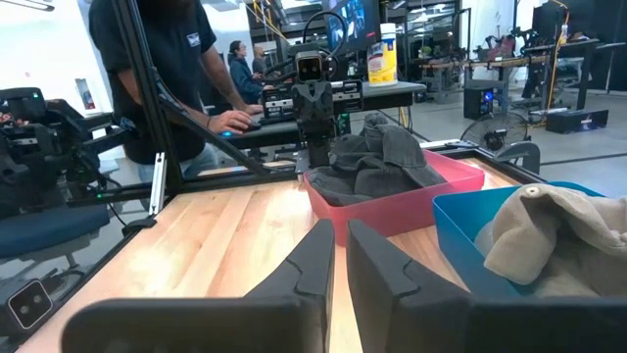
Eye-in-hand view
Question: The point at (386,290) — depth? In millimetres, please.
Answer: Roughly 69 millimetres.

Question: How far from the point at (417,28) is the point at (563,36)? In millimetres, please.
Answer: Close to 1941 millimetres.

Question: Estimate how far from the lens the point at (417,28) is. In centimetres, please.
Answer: The camera is 507.0 centimetres from the point at (417,28).

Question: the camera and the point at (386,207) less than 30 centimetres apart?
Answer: No

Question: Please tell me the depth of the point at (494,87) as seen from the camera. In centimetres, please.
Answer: Maybe 463.4 centimetres.

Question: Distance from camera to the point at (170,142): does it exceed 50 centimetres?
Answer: Yes

